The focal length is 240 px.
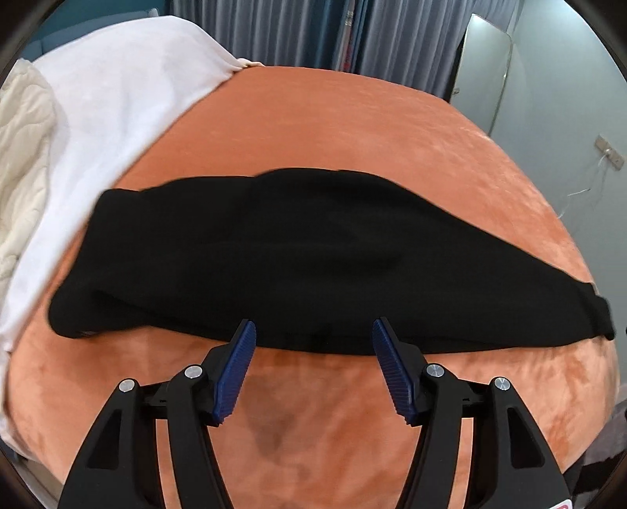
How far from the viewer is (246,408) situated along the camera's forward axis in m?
0.149

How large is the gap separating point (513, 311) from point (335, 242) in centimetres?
23.1

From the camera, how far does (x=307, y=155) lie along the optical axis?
14.75 inches

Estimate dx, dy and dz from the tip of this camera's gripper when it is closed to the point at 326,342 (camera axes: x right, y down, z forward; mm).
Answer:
(9, 27, 53)

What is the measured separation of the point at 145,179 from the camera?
307 millimetres

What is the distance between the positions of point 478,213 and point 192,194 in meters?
0.433

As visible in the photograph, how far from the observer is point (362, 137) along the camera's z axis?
45.5 cm

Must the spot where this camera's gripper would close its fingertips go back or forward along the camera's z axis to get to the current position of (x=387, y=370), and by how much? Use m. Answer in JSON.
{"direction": "back", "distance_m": 0.038}

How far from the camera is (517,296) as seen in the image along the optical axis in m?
0.229

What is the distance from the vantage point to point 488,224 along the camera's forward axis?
1.081 ft

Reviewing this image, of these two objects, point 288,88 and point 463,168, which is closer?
point 463,168

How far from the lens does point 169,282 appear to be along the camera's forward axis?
185mm

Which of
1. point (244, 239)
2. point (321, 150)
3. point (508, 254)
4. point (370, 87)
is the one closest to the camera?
point (244, 239)

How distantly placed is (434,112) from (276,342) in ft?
3.436

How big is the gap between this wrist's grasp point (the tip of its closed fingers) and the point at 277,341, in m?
0.063

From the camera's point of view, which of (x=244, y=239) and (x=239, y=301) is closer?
(x=239, y=301)

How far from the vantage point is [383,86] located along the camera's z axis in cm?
97.9

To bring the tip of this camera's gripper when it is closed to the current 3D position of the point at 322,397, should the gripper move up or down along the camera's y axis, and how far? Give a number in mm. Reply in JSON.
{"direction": "down", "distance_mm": 65}

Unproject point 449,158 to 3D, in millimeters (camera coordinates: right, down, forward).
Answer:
(316, -247, 472)

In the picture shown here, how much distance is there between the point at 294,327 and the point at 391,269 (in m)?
0.107

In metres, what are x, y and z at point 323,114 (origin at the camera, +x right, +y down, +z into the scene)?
(0.020, -0.365, 0.520)

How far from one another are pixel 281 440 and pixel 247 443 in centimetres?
2.5

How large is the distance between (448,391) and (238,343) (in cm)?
8.1

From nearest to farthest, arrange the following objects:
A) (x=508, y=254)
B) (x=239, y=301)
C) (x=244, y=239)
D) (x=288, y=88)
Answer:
1. (x=239, y=301)
2. (x=244, y=239)
3. (x=508, y=254)
4. (x=288, y=88)

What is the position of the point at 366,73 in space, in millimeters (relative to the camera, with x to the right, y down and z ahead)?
(397, -1480, 1443)

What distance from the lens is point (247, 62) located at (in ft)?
3.344

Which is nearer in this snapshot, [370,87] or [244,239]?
[244,239]
